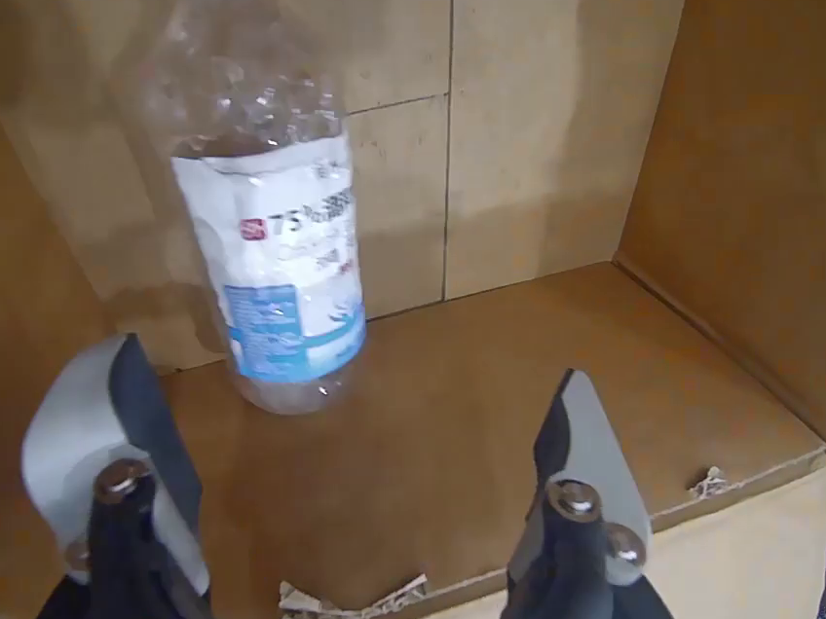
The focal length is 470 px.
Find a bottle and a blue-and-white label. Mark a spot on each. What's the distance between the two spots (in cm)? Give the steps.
Bottle: at (244, 114), depth: about 13.7 cm
Blue-and-white label: at (276, 218), depth: about 15.1 cm
Gap in the image plane: about 2.8 cm
Depth gap = 15.1 - 13.7 = 1.4 cm
Total distance = sqrt(gap in the image plane^2 + depth gap^2) = sqrt(2.8^2 + 1.4^2) = 3.1 cm
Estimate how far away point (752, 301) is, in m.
0.204
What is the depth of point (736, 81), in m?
0.184
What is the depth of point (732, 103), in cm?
18.8
